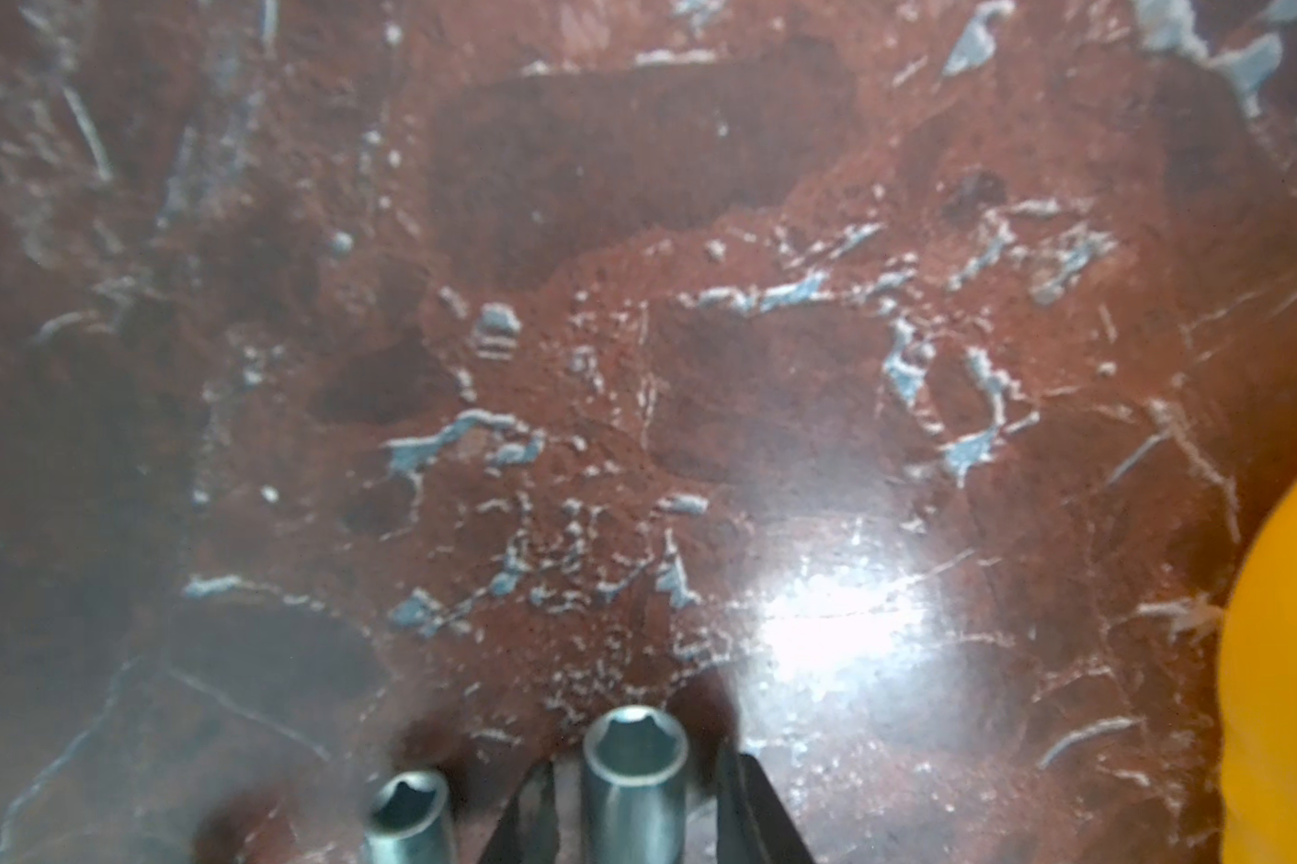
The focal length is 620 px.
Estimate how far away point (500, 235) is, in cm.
7.7
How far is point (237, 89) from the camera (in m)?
0.071
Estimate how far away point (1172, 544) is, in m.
0.095
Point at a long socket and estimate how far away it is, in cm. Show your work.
Pixel: (633, 748)
Endpoints: (585, 844), (683, 846)
Size in pixels = sqrt((683 - 585)^2 + (846 - 844)^2) = 98 px
Real size: about 1.4 cm
Depth = focal length * real size / size in pixels = 620 * 1.4 / 98 = 8.9 cm
